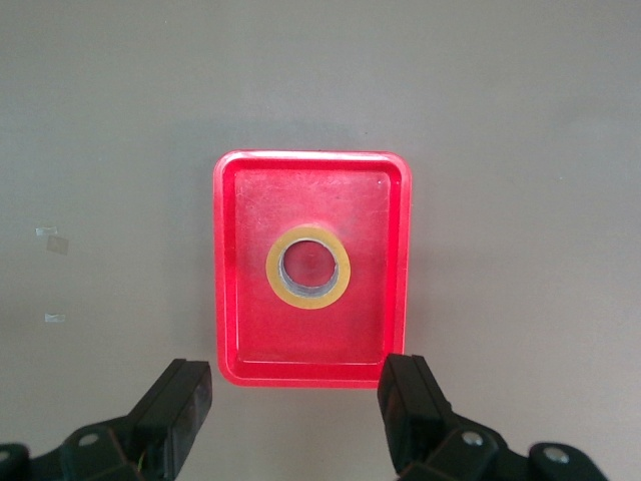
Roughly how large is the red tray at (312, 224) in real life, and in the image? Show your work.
Physical span ≈ 33.0 cm
Opposite edges: (309, 385), (312, 151)
Span in pixels = √((312 - 309)² + (385 - 151)²) = 234 px
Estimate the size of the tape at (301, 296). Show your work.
Physical span ≈ 11.1 cm
Opposite edges: (289, 231), (326, 305)
Span in pixels = √((326 - 289)² + (305 - 231)²) = 83 px
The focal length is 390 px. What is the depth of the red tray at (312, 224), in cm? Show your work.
Distance = focal length × physical span / span in pixels = 390 × 33.0 / 234 = 55.0 cm
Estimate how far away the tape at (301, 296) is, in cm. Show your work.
Distance = focal length × physical span / span in pixels = 390 × 11.1 / 83 = 52.2 cm
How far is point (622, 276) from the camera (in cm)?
55.6
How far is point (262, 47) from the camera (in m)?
0.520
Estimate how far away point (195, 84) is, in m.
0.527
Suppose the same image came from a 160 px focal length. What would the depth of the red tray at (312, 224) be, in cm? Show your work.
Distance = focal length × physical span / span in pixels = 160 × 33.0 / 234 = 22.6 cm
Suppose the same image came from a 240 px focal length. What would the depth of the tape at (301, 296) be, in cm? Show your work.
Distance = focal length × physical span / span in pixels = 240 × 11.1 / 83 = 32.1 cm
